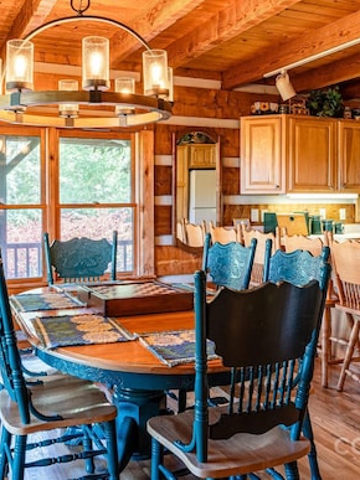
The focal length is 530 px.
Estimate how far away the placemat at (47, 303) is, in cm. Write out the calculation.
Opposite edges: (13, 307), (81, 302)
Actual size ≈ 35.7 cm
Apparent size = sqrt((81 - 13)^2 + (307 - 302)^2) = 68 px
Distance = focal length * actual size / apparent size = 530 * 35.7 / 68 = 278.2 cm
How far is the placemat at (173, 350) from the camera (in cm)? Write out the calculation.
Opposite edges: (138, 336), (217, 357)
Actual size ≈ 30.1 cm
Apparent size = sqrt((217 - 138)^2 + (357 - 336)^2) = 82 px
Distance = focal length * actual size / apparent size = 530 * 30.1 / 82 = 194.5 cm
